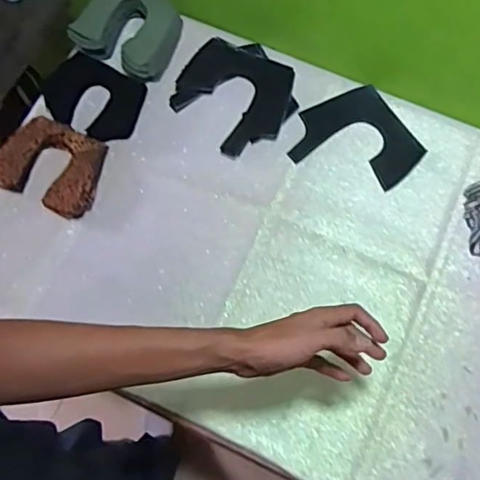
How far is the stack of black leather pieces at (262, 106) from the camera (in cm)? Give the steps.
Endpoints: (182, 70), (277, 136)
True size ≈ 19.0 cm
Apparent size = √((277 − 182)² + (136 − 70)²) = 116 px
Focal length ≈ 560 px
Distance = focal length × true size / apparent size = 560 × 19.0 / 116 = 91.7 cm
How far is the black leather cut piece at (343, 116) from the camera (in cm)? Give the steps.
Endpoints: (298, 113), (425, 153)
True size ≈ 21.4 cm
Apparent size = √((425 − 298)² + (153 − 113)²) = 133 px
Distance = focal length × true size / apparent size = 560 × 21.4 / 133 = 90.1 cm
